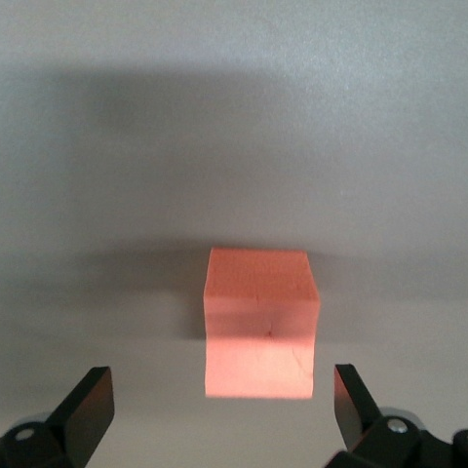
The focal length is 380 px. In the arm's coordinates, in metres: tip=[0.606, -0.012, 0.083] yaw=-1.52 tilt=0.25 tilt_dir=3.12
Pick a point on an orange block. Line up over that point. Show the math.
Orange block: at (259, 322)
Where the gripper would land: (228, 332)
Offset right in the picture ≈ 0.016 m
Offset up in the picture ≈ 0.006 m
Picture right, in the arm's axes = (cos(yaw), sin(yaw)) = (cos(-1.52), sin(-1.52)) = (0.051, -0.999)
Picture up, in the arm's axes = (-sin(yaw), cos(yaw)) = (0.999, 0.051)
Move = offset right · picture right + offset up · picture up = 0.016 · (0.051, -0.999) + 0.006 · (0.999, 0.051) = (0.007, -0.016) m
Target = tip + move = (0.606, -0.012) + (0.007, -0.016) = (0.613, -0.028) m
Distance to move = √(0.007² + (-0.016)²) = 0.017 m
Already lined up (within 0.02 m)? 0.017 < 0.02, so yes
